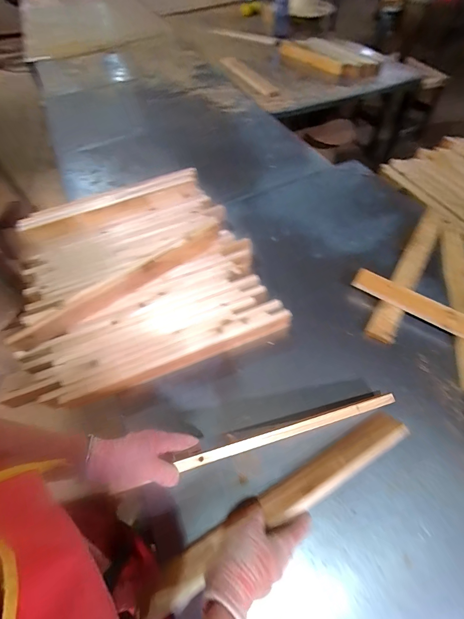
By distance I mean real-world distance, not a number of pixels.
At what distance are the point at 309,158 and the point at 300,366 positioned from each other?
83.4 centimetres

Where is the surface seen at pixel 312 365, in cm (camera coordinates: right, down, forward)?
(17.7, 12.2, 63.1)

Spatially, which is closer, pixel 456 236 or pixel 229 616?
pixel 229 616

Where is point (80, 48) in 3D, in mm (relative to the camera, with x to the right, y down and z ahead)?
(-1043, -1793, 1970)

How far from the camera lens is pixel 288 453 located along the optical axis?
1.777ft

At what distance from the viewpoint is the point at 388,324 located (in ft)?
2.176

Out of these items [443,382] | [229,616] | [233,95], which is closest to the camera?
[229,616]

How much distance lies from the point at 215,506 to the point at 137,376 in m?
0.284

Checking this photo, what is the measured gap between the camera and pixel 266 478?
0.528 m

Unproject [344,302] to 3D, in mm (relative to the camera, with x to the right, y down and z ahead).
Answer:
(278, -17, 709)

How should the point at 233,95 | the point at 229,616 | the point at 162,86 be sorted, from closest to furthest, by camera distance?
the point at 229,616 < the point at 233,95 < the point at 162,86

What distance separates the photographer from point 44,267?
2.536 ft

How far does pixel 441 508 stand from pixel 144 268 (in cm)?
73.7

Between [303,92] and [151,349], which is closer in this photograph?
[151,349]

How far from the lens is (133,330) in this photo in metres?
0.645

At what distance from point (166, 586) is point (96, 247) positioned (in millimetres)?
765

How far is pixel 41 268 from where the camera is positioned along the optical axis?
0.771 m

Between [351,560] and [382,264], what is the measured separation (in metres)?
0.646

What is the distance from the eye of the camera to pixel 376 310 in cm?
68.5

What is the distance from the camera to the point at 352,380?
0.597 m

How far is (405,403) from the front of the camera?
0.573 m

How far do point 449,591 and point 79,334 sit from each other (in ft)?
2.610

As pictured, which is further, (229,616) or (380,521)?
(380,521)
